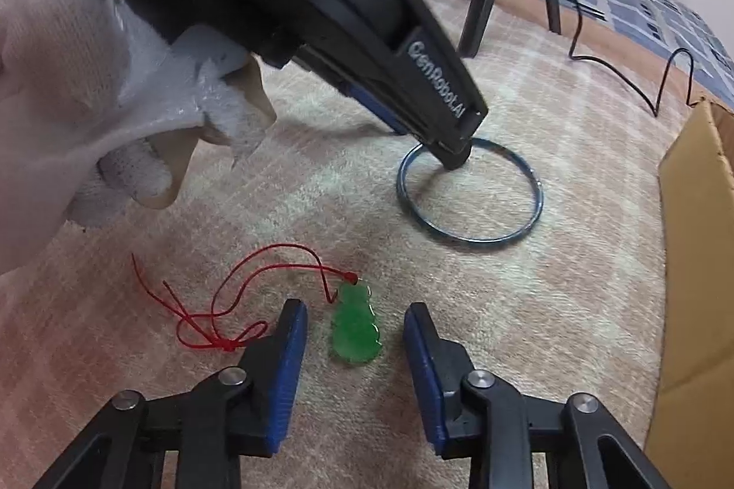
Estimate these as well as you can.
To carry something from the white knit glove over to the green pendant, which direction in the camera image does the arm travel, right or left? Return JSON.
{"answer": "right"}
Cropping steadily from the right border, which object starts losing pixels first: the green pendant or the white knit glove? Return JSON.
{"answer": "the green pendant"}
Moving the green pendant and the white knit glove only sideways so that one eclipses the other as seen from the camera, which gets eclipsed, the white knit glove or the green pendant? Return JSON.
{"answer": "the green pendant"}
